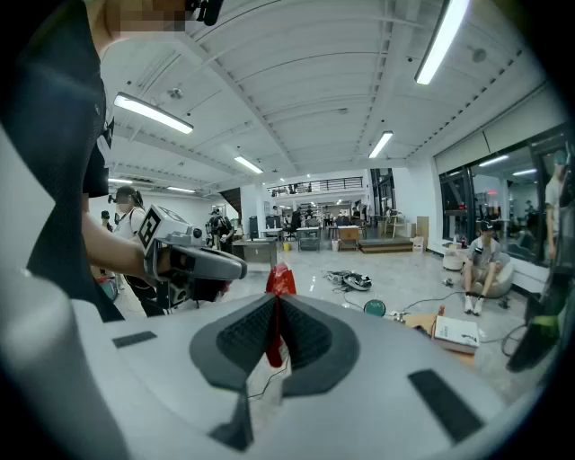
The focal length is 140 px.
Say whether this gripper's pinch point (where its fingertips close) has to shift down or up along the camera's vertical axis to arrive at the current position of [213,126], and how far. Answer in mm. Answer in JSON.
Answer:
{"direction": "up", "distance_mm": 1855}

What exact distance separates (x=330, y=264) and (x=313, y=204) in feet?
10.260

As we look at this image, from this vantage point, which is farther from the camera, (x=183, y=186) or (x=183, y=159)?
(x=183, y=186)

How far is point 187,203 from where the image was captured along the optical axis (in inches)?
183.81

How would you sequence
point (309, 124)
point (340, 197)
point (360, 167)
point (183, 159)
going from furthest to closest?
1. point (340, 197)
2. point (360, 167)
3. point (183, 159)
4. point (309, 124)

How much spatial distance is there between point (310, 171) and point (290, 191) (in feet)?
4.664

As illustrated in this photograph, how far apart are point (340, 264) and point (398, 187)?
393.9 centimetres

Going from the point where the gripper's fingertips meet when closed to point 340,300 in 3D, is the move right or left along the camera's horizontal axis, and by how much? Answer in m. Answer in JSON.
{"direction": "right", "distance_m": 0.821}

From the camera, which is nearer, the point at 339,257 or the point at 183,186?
the point at 339,257

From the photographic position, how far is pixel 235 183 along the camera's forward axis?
4.841m

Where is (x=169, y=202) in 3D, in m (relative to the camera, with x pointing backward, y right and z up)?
(-4.127, -4.091, 0.991)

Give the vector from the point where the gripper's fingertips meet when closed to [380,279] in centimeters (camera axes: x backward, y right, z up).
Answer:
(-180.9, 170.1, -80.3)

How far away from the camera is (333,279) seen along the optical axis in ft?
7.053

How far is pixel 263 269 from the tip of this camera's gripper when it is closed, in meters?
2.987

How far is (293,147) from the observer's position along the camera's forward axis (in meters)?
2.981

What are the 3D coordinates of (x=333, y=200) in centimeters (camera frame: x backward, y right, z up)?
(-552.0, 228.1, 123.0)

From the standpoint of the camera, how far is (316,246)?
15.035ft

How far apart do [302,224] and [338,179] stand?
259.8cm

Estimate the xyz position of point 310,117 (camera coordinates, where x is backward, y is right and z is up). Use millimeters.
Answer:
(-1938, 521, 1958)

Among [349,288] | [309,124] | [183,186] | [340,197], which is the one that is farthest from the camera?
[340,197]

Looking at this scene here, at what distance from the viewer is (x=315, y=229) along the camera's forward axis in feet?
14.336

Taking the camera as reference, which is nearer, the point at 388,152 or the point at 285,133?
the point at 285,133

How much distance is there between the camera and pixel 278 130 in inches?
90.31

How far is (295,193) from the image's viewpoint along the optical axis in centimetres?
543.4

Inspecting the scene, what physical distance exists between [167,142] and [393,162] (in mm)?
5919

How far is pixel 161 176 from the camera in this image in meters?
3.138

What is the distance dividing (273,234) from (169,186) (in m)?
4.142
